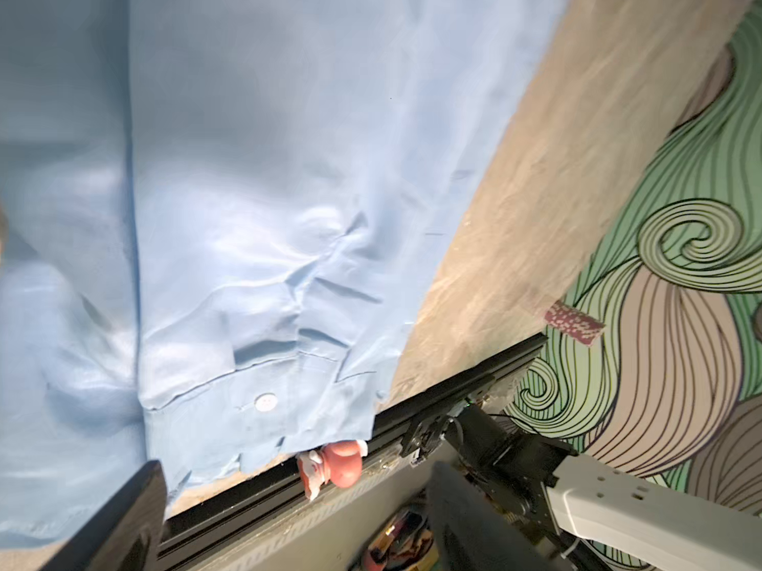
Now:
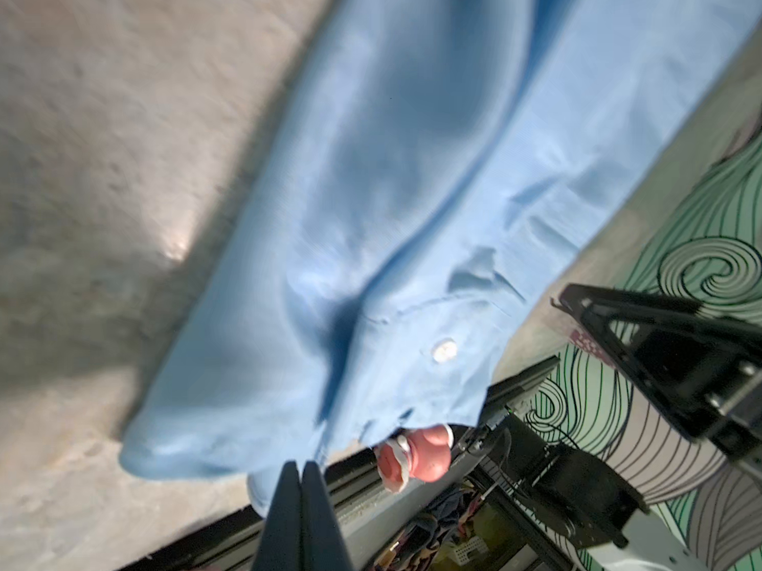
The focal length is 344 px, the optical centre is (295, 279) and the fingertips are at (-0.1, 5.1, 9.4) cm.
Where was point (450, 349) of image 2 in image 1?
[271, 400]
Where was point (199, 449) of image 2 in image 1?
[24, 529]
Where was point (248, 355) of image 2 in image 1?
[32, 461]
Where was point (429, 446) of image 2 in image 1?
[338, 458]
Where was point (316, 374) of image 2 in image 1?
[123, 447]
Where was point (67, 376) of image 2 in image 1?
out of view
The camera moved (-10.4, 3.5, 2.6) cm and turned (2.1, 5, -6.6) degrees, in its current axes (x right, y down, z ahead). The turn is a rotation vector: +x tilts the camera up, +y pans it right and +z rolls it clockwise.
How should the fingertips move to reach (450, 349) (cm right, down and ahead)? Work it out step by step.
In image 1: (271, 400)
Lens distortion: small
With the camera's turn undone = (271, 400) rotated by (-2.1, -5, 6.6) degrees = (225, 410)
Parallax in x = 225 - 450 = -225 px
Pixels from centre = 225 - 295 = -70 px
Depth = (focal length * move right - pixels from centre * move ahead) / parallax = (344 * (-10.4) - (-70) * 2.6) / (-225) = (-3577.6 - (-182)) / (-225) = -3395.6 / (-225) = 15.1 cm
Right of the camera ~ 6.8 cm
Down from the camera ~ 2.9 cm
From the fingertips = (right, down, depth) - fingertips = (6.8, 2.9, 15.1) - (-0.1, 5.1, 9.4) = (6.9, -2.2, 5.7) cm
Between the fingers? no
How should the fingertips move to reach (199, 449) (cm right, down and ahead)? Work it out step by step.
In image 1: (24, 529)
Lens distortion: small
With the camera's turn undone = (24, 529) rotated by (-2.1, -5, 6.6) degrees = (-69, 532)
Parallax in x = -69 - 199 = -268 px
Pixels from centre = -69 - 295 = -364 px
Depth = (focal length * move right - pixels from centre * move ahead) / parallax = (344 * (-10.4) - (-364) * 2.6) / (-268) = (-3577.6 - (-946.4)) / (-268) = -2631.2 / (-268) = 9.8 cm
Right of the camera ~ -2.7 cm
Down from the camera ~ 4.5 cm
From the fingertips = (right, down, depth) - fingertips = (-2.7, 4.5, 9.8) - (-0.1, 5.1, 9.4) = (-2.6, -0.6, 0.4) cm
Between the fingers? maybe
